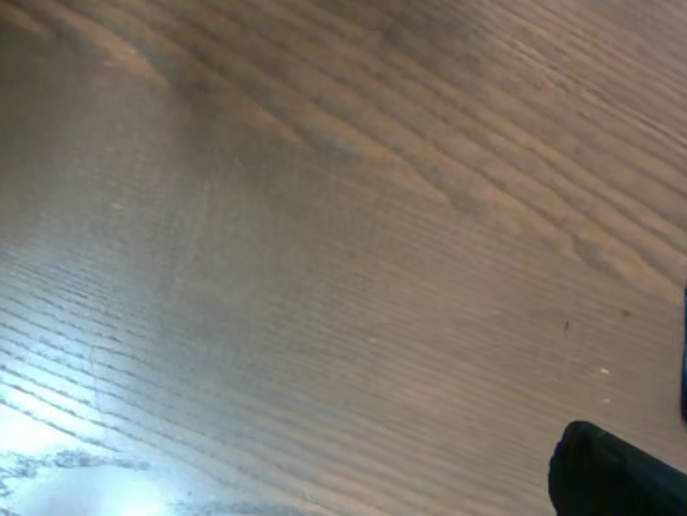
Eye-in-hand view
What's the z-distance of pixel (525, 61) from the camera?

34.0 centimeters.

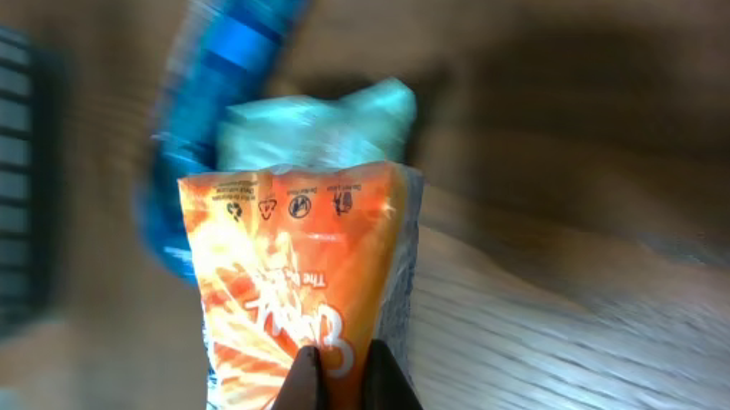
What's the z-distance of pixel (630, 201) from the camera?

12.6 centimeters.

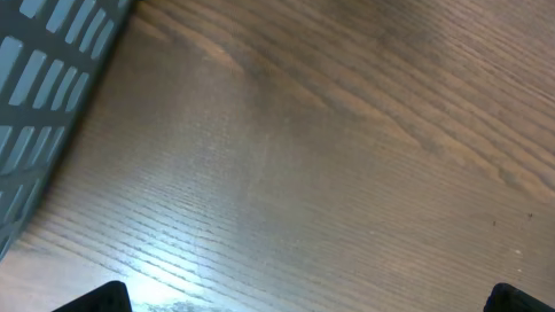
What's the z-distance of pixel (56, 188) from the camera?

28.2 centimeters.

